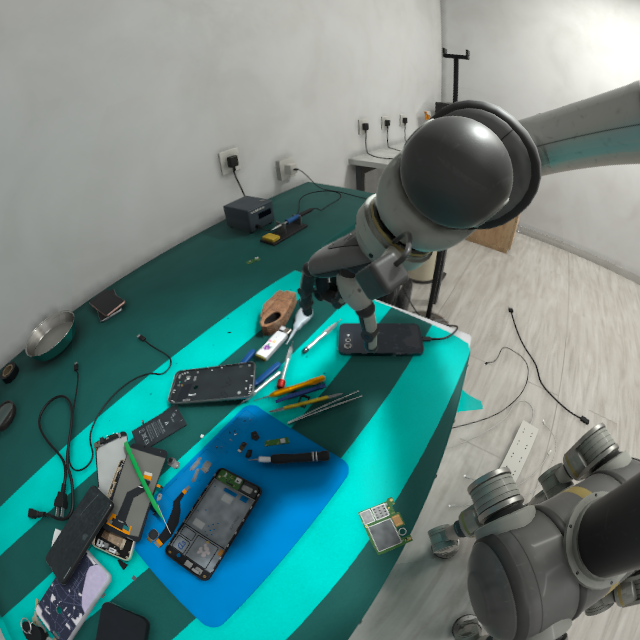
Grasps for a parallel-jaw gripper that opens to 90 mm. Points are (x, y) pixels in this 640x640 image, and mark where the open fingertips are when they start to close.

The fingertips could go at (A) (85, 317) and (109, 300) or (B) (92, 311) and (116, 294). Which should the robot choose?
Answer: B

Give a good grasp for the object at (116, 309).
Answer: [[95, 315], [120, 296]]

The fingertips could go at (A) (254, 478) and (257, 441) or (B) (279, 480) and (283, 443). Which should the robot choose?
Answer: B

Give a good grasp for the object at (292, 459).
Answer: [[294, 449], [294, 471]]

